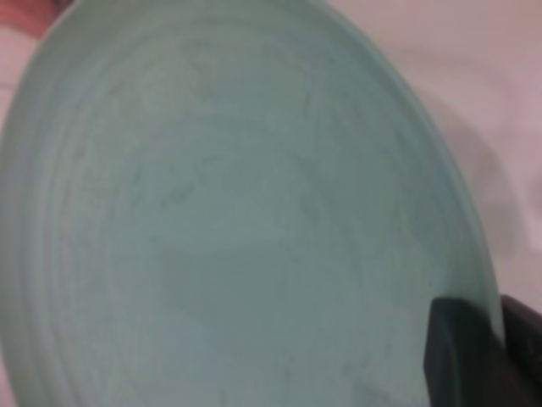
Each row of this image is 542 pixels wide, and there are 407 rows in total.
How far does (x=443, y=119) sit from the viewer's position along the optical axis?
24.1cm

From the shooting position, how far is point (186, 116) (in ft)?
0.575

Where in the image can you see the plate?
(237, 212)

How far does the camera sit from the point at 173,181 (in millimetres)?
181

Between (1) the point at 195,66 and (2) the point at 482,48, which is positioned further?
(2) the point at 482,48

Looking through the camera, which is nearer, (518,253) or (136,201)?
(136,201)

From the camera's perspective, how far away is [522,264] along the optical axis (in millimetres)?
226

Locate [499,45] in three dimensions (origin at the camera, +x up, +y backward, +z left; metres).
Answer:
(0.073, -0.232, -0.104)

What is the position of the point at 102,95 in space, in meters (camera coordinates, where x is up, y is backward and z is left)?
(0.041, -0.190, 0.060)

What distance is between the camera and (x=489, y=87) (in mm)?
233

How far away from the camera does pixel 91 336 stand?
0.207 m

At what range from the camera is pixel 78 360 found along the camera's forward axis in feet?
0.688

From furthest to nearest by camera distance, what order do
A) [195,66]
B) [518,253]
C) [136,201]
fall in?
[518,253] → [136,201] → [195,66]

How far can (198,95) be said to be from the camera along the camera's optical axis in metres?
0.172

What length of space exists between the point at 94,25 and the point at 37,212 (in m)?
0.080

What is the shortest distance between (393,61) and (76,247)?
168 millimetres

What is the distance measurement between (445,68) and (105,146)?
0.515ft
